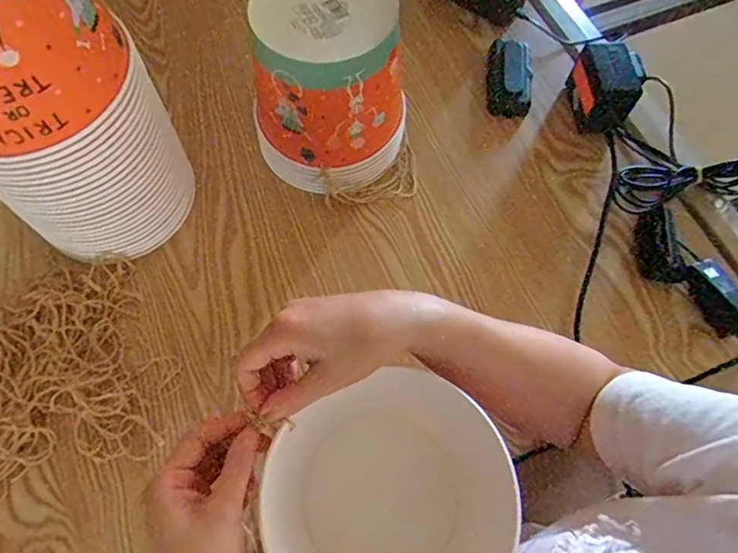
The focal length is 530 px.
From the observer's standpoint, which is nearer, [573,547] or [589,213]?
[573,547]

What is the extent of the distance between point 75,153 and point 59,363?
0.664ft

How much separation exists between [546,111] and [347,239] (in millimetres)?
295

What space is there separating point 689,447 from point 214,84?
0.596m

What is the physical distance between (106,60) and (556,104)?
487 mm

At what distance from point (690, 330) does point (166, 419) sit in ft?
1.661

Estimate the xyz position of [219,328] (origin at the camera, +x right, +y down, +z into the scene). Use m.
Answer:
(-0.147, 0.050, 0.521)

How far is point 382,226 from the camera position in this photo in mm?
567

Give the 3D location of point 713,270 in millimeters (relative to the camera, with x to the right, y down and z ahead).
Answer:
(338, -8, 528)

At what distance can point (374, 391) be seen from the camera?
484 mm

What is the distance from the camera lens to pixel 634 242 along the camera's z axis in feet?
1.843

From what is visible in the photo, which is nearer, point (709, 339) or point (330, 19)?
point (330, 19)

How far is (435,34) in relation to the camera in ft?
2.239

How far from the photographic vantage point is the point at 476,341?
384 mm

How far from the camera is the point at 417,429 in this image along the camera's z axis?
481 mm

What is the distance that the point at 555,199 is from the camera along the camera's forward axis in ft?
1.932

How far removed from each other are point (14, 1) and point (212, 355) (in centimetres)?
32.7

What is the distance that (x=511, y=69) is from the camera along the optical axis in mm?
619

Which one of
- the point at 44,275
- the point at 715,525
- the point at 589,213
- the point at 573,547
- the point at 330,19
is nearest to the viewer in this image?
the point at 715,525

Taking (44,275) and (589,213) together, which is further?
(589,213)

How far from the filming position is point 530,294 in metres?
0.543

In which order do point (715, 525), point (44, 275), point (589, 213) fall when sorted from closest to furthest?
point (715, 525)
point (44, 275)
point (589, 213)

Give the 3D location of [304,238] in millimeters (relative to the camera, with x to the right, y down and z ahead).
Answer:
(-69, -42, 561)
